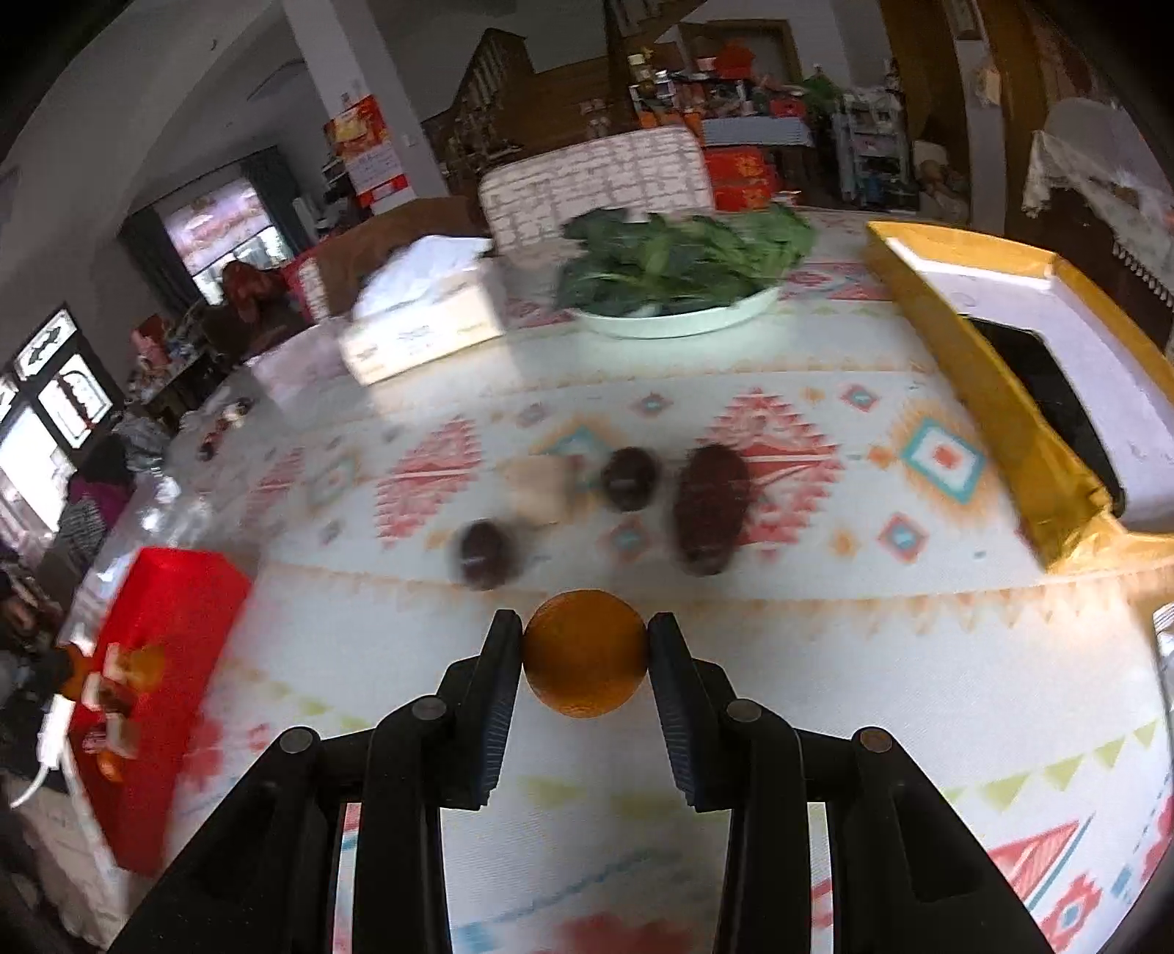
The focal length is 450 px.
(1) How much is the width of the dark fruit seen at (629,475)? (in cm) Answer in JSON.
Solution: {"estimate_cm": 2.2}
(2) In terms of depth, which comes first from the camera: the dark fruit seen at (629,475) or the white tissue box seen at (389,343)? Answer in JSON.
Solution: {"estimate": "dark fruit"}
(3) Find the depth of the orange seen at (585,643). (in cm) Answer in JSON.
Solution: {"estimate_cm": 11.2}
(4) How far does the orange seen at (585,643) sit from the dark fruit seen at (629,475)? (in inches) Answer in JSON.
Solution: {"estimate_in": 3.4}
